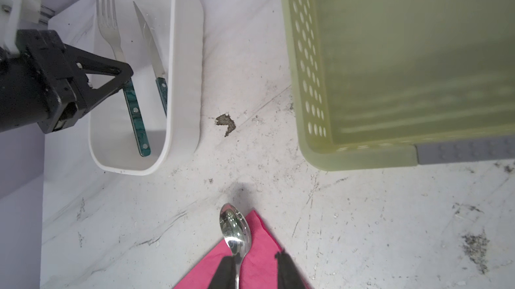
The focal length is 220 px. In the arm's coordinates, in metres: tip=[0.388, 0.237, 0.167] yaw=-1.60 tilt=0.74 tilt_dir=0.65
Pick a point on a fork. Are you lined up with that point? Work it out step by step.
Fork: pixel (105, 6)
Where the gripper would land if lowered vertically: (323, 204)
Offset right in the image ≈ -0.282 m
Offset up in the image ≈ 0.249 m
Image right, in the arm's axes = (cos(yaw), sin(yaw)) = (cos(-1.60), sin(-1.60)) = (-0.029, -1.000)
Image up, in the arm's axes = (-sin(yaw), cos(yaw)) = (1.000, -0.029)
Move = offset right · image right + offset up · image up = -0.282 · (-0.029, -1.000) + 0.249 · (1.000, -0.029) = (0.257, 0.275) m
Goal = tip + move = (0.388, 0.237) + (0.257, 0.275) = (0.645, 0.512) m
Length of the move = √(0.257² + 0.275²) = 0.376 m
Lined up (within 0.02 m)? 0.376 ≥ 0.02, so no
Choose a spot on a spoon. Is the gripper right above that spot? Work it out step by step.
Spoon: pixel (234, 225)
Where the gripper would land if lowered vertically: (323, 204)
Offset right in the image ≈ -0.091 m
Offset up in the image ≈ -0.026 m
Image right, in the arm's axes = (cos(yaw), sin(yaw)) = (cos(-1.60), sin(-1.60)) = (-0.029, -1.000)
Image up, in the arm's axes = (-sin(yaw), cos(yaw)) = (1.000, -0.029)
Move = offset right · image right + offset up · image up = -0.091 · (-0.029, -1.000) + (-0.026) · (1.000, -0.029) = (-0.023, 0.092) m
Goal = tip + move = (0.388, 0.237) + (-0.023, 0.092) = (0.365, 0.329) m
Length of the move = √((-0.023)² + 0.092²) = 0.095 m
Lined up (within 0.02 m)? 0.095 ≥ 0.02, so no
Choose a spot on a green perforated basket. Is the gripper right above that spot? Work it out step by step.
Green perforated basket: pixel (430, 37)
Where the gripper would land if lowered vertically: (323, 204)
Offset right in the image ≈ 0.093 m
Offset up in the image ≈ 0.138 m
Image right, in the arm's axes = (cos(yaw), sin(yaw)) = (cos(-1.60), sin(-1.60)) = (-0.029, -1.000)
Image up, in the arm's axes = (-sin(yaw), cos(yaw)) = (1.000, -0.029)
Move = offset right · image right + offset up · image up = 0.093 · (-0.029, -1.000) + 0.138 · (1.000, -0.029) = (0.135, -0.097) m
Goal = tip + move = (0.388, 0.237) + (0.135, -0.097) = (0.523, 0.140) m
Length of the move = √(0.135² + (-0.097)²) = 0.166 m
Lined up (within 0.02 m)? 0.166 ≥ 0.02, so no
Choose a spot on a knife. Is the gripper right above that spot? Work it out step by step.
Knife: pixel (153, 50)
Where the gripper would land if lowered vertically: (323, 204)
Offset right in the image ≈ -0.246 m
Offset up in the image ≈ 0.201 m
Image right, in the arm's axes = (cos(yaw), sin(yaw)) = (cos(-1.60), sin(-1.60)) = (-0.029, -1.000)
Image up, in the arm's axes = (-sin(yaw), cos(yaw)) = (1.000, -0.029)
Move = offset right · image right + offset up · image up = -0.246 · (-0.029, -1.000) + 0.201 · (1.000, -0.029) = (0.208, 0.240) m
Goal = tip + move = (0.388, 0.237) + (0.208, 0.240) = (0.596, 0.477) m
Length of the move = √(0.208² + 0.240²) = 0.318 m
Lined up (within 0.02 m)? 0.318 ≥ 0.02, so no
